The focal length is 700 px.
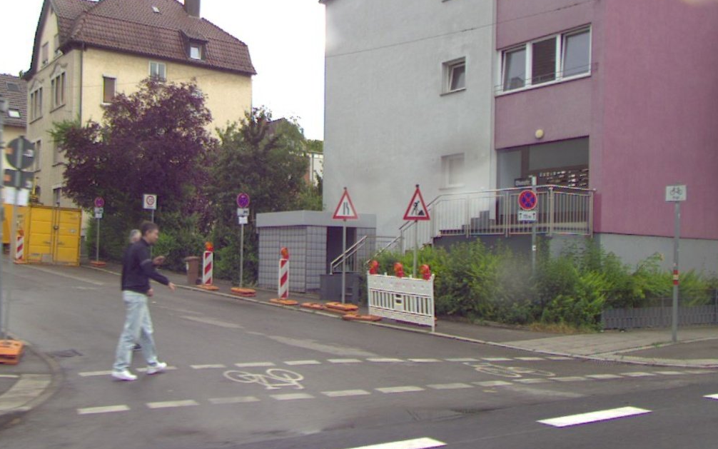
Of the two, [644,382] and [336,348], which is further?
[336,348]

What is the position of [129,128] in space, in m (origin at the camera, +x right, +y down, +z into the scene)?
(-10.29, -4.16, 30.54)

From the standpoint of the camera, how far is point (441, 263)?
17068 mm

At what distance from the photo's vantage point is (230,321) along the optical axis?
13.3 m

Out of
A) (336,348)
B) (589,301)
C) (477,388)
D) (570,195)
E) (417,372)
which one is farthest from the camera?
(570,195)

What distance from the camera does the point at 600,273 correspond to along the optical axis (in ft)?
54.8

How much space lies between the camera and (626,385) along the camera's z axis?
906cm

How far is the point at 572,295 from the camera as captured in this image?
52.6 feet

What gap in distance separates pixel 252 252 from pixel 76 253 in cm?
1164

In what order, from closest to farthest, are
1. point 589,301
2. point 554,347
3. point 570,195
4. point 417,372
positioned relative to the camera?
point 417,372 → point 554,347 → point 589,301 → point 570,195

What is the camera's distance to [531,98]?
19.6 metres

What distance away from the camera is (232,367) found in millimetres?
8881

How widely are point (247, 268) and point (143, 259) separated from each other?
1524 cm

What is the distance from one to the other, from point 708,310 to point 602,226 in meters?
3.72

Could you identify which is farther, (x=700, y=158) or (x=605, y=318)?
(x=700, y=158)

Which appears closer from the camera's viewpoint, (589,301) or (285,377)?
(285,377)

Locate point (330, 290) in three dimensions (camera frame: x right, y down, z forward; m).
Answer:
(-0.88, 1.85, 20.63)

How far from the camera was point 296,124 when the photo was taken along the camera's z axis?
85.4ft

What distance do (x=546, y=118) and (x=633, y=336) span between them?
21.9 feet

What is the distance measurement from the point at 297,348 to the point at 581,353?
487cm

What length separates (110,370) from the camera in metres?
8.20

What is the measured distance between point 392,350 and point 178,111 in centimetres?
2145

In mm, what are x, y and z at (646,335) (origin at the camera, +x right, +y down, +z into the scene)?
(5346, 2047, 14464)
